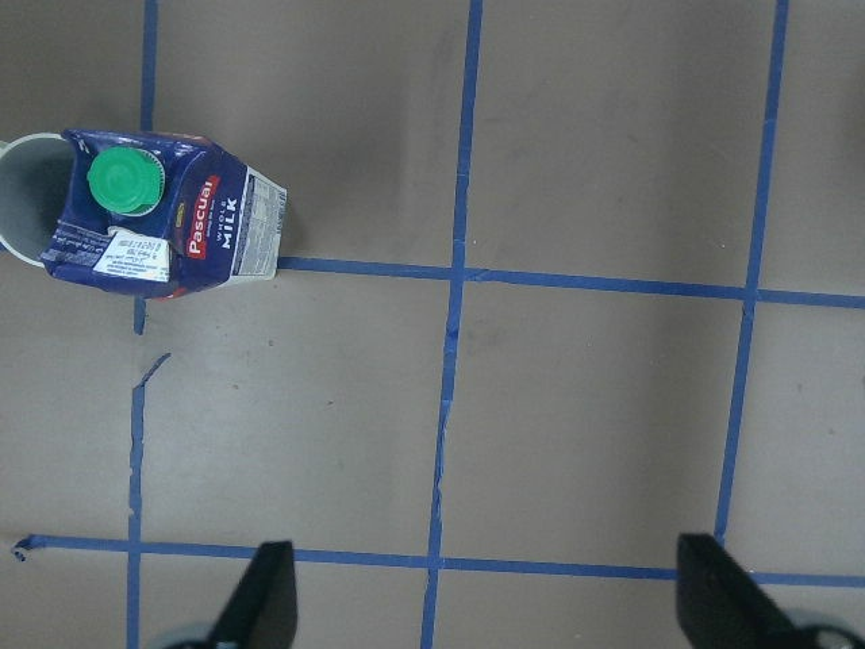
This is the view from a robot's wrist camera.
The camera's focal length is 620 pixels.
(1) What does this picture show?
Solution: A blue Pascual whole milk carton with a green cap sits beside a white cup on a surface marked with a grid of blue tape.
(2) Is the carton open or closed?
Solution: Closed, with its cap on
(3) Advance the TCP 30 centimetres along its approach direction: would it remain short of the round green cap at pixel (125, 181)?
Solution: No.
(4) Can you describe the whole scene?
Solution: The camera looks down on a plain greyish-brown surface divided into a grid by strips of blue tape. A blue milk carton with a green cap is at the upper left, partly covering a white cup at the edge of the view. Two dark gripper fingers show at the bottom, and the rest of the surface is mostly empty.
